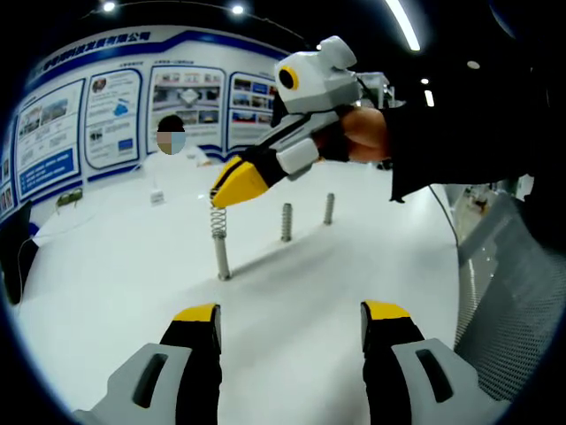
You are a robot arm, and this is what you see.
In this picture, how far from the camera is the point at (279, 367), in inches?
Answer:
4.3
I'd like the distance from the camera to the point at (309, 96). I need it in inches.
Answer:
5.7
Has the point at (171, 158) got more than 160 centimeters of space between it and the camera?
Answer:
No.
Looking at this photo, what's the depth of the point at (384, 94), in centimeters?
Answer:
178.6
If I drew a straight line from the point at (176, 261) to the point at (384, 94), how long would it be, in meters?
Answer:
2.661
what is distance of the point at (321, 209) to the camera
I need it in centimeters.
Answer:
42.1
